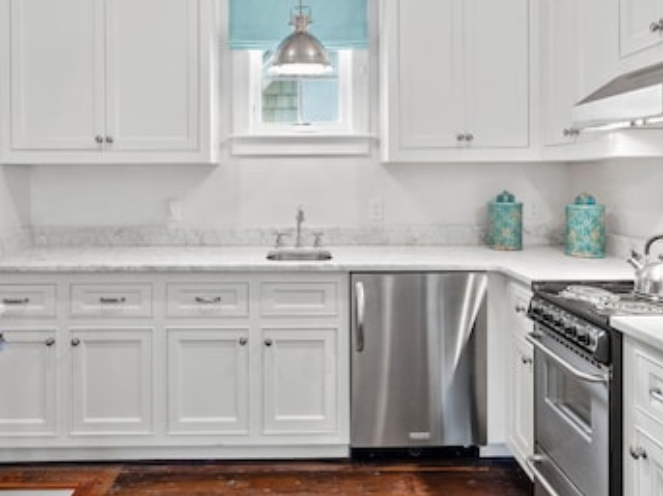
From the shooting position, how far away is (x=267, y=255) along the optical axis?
10.8 ft

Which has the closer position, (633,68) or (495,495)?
(633,68)

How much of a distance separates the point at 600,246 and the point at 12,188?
302 cm

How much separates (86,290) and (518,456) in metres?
2.06

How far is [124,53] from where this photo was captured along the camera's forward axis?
3.11 metres

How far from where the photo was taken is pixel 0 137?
10.2ft

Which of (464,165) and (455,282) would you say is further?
(464,165)

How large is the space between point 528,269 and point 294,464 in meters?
1.41

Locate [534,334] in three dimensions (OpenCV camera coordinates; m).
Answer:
(0.75, 0.32, 2.45)

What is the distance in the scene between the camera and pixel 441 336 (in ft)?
9.89

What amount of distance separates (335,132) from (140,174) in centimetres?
113

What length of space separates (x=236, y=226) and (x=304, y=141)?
2.02 feet

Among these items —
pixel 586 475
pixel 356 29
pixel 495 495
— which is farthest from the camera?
pixel 356 29

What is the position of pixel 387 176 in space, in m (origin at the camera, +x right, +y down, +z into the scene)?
(0.32, -0.41, 3.62)

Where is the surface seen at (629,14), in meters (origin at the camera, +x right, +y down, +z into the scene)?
(1.11, -0.88, 2.34)

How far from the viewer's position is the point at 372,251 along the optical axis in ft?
11.2

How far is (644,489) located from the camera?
70.4 inches

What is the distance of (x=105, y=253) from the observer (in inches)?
129

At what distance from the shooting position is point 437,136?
3.25 meters

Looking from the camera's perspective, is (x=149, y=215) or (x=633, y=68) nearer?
(x=633, y=68)

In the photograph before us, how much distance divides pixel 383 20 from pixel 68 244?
2.11 m

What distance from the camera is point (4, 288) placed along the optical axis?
2.90 meters

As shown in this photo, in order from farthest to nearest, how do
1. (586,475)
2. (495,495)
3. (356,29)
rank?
(356,29), (495,495), (586,475)
